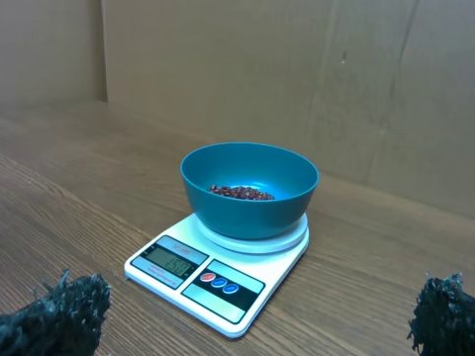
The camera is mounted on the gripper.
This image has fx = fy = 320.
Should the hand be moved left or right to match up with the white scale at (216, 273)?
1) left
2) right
1) left
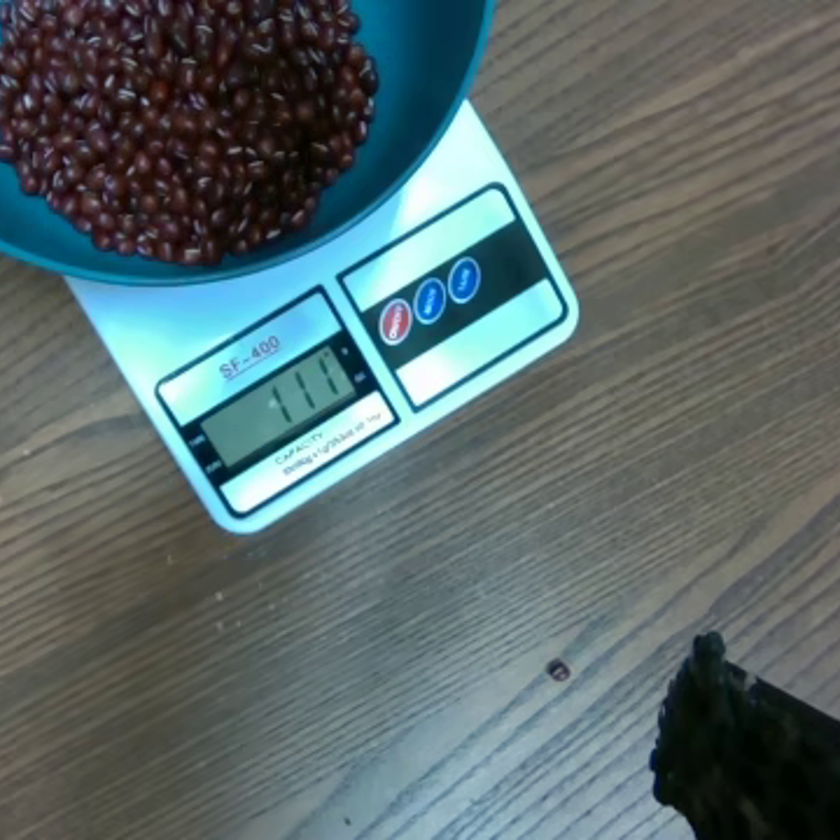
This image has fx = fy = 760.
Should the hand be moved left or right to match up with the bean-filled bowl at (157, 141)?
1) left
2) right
1) left
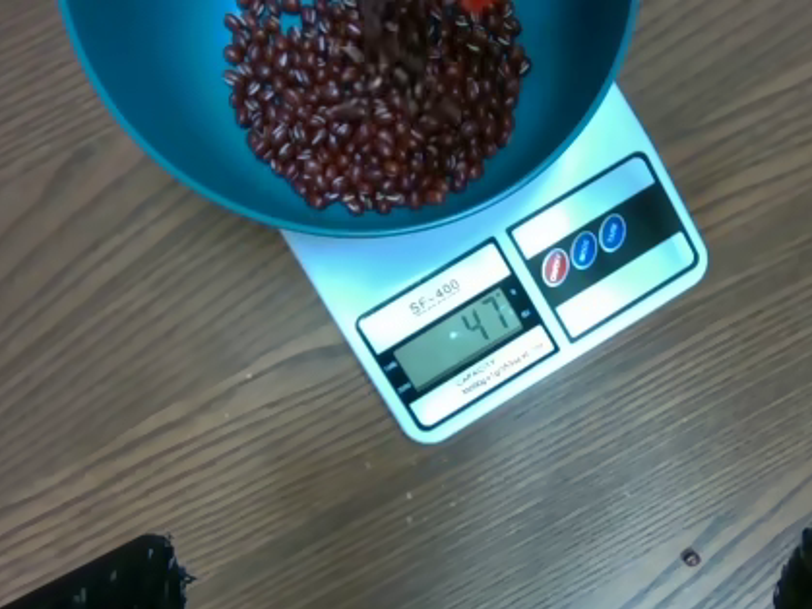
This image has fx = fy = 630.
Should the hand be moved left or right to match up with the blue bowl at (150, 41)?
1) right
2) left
2) left
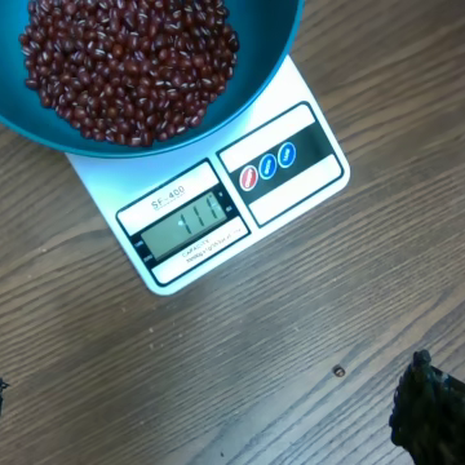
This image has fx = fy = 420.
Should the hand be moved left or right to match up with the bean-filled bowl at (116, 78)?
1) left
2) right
1) left
